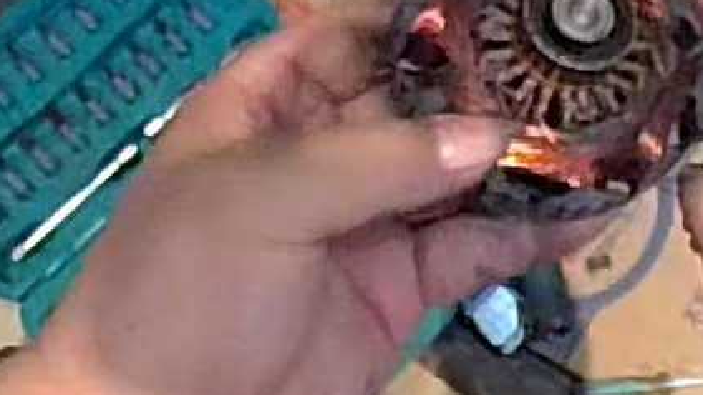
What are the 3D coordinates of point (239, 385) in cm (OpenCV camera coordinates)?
(-2.4, 4.0, 28.1)

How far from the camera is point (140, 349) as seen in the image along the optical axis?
0.27 metres

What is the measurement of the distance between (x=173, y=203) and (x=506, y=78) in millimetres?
83

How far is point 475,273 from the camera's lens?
31.9cm

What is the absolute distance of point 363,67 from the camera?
32.9 centimetres

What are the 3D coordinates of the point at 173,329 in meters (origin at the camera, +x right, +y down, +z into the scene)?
(-0.037, 0.027, 0.270)

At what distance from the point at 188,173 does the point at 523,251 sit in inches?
3.43

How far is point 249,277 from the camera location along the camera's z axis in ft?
0.89

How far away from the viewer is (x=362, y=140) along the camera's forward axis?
11.06 inches

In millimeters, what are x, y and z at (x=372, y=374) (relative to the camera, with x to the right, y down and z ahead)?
(5, 43, 315)

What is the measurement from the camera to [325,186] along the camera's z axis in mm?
275

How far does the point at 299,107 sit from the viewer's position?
1.046 ft

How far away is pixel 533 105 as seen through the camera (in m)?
0.30

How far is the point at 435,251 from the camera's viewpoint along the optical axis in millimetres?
322
